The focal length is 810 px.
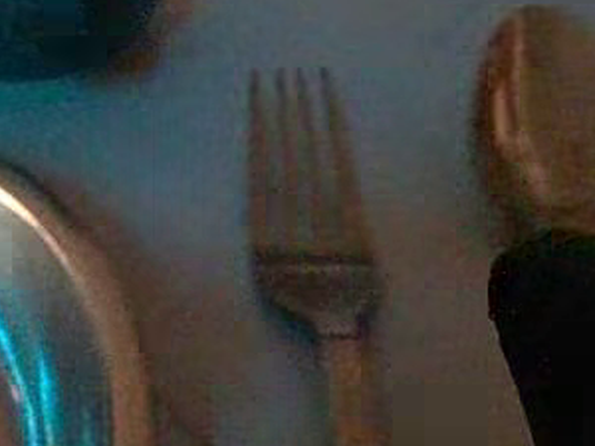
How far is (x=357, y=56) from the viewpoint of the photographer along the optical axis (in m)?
0.20

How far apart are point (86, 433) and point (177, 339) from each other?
0.104 ft

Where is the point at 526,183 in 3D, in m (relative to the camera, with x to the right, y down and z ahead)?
(0.039, -0.007, 0.148)

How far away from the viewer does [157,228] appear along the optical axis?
15.7 cm

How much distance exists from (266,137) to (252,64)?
1.19 inches

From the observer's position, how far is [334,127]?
0.18m

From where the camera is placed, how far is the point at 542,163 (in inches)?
5.90

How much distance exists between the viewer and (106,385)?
109mm

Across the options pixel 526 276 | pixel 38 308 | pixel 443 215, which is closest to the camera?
pixel 526 276

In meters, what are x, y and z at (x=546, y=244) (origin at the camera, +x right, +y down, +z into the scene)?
(0.029, 0.003, 0.101)

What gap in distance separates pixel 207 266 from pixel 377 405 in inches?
1.65

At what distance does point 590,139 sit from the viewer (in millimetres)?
154

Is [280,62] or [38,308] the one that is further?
[280,62]

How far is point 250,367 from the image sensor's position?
0.444ft

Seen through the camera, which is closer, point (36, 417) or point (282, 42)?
point (36, 417)

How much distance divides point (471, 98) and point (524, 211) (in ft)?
0.16

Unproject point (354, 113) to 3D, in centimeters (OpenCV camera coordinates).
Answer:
(1.2, -2.5, 18.5)

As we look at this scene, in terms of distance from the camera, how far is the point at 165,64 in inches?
7.86

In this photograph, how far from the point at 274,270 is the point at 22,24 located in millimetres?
75

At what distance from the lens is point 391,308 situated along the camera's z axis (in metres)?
0.15

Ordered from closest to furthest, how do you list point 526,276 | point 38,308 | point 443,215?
point 526,276, point 38,308, point 443,215

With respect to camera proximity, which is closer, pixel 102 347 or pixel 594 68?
pixel 102 347

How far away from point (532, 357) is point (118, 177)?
10.1cm
